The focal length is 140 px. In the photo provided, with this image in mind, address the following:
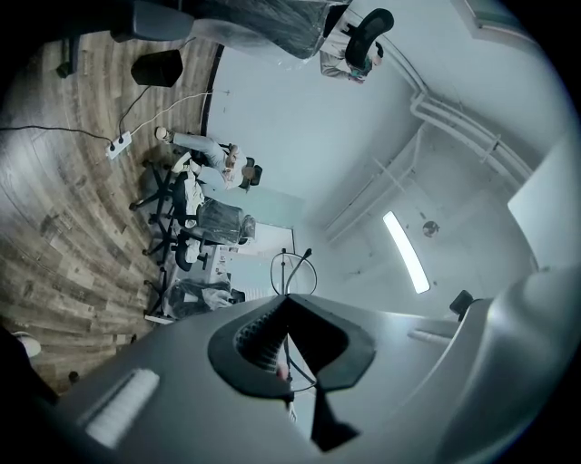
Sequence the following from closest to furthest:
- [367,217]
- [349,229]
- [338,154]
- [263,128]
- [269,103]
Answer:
[269,103], [263,128], [338,154], [367,217], [349,229]

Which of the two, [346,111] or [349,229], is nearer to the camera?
[346,111]

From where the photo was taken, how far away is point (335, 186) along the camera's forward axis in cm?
278.8

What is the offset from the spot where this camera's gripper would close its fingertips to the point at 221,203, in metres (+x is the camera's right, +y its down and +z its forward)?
(-0.829, -0.379, 1.465)

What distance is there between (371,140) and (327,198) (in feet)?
5.02

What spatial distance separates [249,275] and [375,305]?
2499mm

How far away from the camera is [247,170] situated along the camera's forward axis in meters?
1.94

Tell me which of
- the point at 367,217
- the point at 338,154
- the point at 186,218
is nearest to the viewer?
the point at 186,218

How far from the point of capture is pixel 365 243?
2.76m

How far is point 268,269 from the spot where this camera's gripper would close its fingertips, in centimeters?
267.4

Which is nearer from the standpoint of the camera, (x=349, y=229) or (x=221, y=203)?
(x=221, y=203)

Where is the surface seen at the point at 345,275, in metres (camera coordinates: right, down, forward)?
(1.376, 1.087, 3.045)

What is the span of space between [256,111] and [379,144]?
7.222 ft

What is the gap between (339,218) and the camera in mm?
3315

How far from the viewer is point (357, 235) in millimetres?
3006

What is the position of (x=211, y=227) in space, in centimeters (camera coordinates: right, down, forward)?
(-79.1, -2.0, 132.5)

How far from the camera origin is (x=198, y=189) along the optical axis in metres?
1.24

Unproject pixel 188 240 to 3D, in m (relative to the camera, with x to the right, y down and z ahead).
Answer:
(-1.091, 0.120, 1.312)

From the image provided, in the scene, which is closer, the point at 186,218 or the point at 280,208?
the point at 186,218

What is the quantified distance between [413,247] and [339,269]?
2018 millimetres

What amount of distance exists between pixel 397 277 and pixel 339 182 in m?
2.16

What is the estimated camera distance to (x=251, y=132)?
6.177ft

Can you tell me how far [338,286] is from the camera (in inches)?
113.44

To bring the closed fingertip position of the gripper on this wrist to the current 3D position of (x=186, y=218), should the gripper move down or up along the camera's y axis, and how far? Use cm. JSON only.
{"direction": "up", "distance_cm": 15.0}

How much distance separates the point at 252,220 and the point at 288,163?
53.74 inches

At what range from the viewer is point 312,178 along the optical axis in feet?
8.66

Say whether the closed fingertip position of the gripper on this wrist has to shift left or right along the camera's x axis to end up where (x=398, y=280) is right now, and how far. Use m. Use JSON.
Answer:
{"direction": "right", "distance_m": 1.924}
